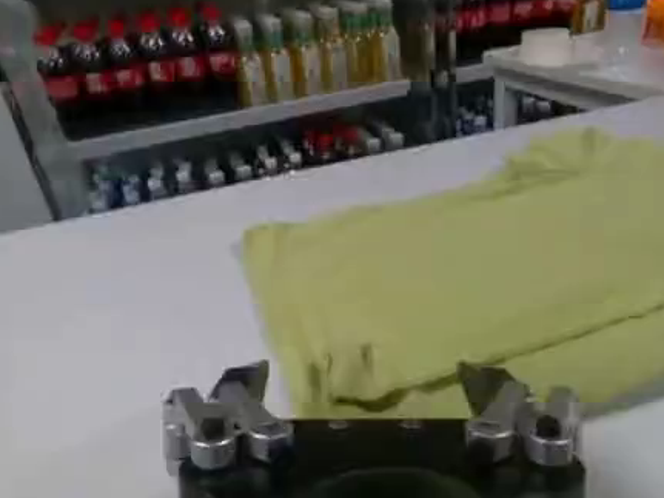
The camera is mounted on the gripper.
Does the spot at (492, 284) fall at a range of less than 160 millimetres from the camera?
no
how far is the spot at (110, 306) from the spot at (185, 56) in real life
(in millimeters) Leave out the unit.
936
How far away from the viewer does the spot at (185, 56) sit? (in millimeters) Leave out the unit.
1181
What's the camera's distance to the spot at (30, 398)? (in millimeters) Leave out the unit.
316
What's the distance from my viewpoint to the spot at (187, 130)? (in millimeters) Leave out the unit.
1219
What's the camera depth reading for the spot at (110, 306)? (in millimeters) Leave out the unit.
402
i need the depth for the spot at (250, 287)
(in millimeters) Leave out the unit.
399
